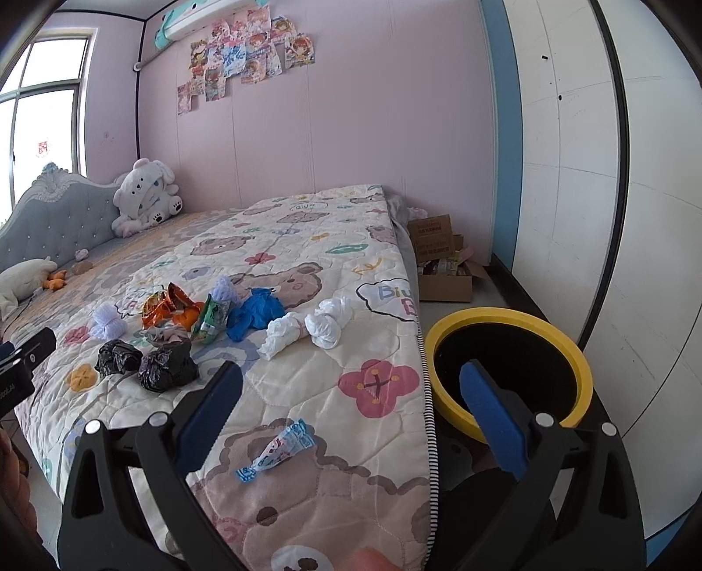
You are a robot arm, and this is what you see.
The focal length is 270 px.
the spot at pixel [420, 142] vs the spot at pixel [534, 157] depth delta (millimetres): 536
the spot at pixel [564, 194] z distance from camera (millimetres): 765
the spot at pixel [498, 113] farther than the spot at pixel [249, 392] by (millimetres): 994
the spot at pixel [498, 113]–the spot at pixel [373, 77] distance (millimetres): 823
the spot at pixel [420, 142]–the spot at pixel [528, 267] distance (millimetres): 990
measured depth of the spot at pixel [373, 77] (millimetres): 1336
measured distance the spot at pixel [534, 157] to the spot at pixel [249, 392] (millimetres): 1392
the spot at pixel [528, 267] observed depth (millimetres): 1140
